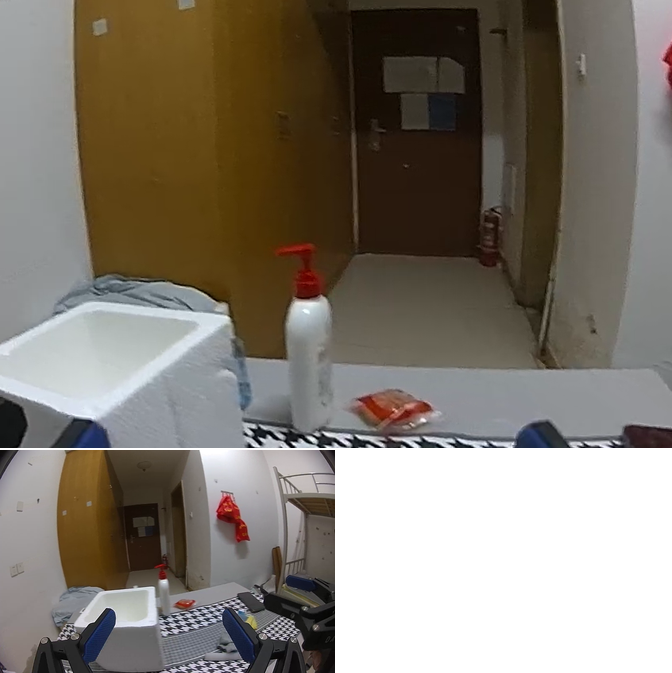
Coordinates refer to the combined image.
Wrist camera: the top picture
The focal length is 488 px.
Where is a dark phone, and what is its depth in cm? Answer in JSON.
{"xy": [654, 446], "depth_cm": 39.5}
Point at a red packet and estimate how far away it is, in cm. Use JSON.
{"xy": [394, 408], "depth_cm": 51.0}
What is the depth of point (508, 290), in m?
3.148
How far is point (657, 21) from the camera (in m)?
0.957
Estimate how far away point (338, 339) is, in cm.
255.1
